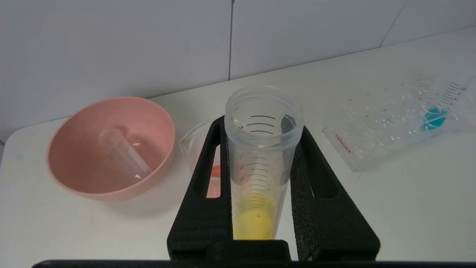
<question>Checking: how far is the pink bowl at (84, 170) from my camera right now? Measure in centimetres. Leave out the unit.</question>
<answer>32</answer>
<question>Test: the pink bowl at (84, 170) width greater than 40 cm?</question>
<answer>No</answer>
